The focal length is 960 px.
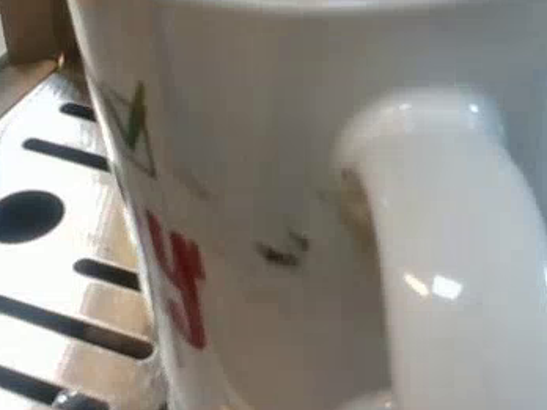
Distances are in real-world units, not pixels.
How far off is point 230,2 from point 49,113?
170 millimetres

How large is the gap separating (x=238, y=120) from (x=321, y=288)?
27 mm

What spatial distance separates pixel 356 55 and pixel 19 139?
17.0 centimetres

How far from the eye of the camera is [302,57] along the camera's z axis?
0.10 m

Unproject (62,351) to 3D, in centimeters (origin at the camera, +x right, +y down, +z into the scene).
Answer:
(-4.3, 3.0, 19.8)

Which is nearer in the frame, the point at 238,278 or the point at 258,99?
the point at 258,99

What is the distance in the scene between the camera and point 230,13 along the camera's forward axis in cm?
10.3

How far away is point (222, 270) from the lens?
0.13 metres

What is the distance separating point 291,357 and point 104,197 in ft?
0.35

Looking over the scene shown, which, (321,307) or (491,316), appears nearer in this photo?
(491,316)

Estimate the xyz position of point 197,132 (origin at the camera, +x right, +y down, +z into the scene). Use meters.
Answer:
(-0.009, -0.009, 0.118)

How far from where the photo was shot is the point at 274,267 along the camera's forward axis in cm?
12.8

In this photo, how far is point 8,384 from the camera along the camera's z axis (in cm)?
19.3

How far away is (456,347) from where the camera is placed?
8.0 cm

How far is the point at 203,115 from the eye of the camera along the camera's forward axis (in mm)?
115

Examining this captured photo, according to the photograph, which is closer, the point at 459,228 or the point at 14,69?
the point at 459,228

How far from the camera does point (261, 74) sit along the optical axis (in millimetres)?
107

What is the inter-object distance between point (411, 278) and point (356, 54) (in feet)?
0.10

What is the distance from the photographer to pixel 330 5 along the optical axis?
0.330ft

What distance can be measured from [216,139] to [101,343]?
9.5 cm

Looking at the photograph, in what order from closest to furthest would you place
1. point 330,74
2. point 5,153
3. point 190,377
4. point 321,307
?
point 330,74
point 321,307
point 190,377
point 5,153

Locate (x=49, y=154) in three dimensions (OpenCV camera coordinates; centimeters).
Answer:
(-5.7, -1.3, 25.0)

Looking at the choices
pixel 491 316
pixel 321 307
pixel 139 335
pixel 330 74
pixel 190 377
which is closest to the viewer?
pixel 491 316
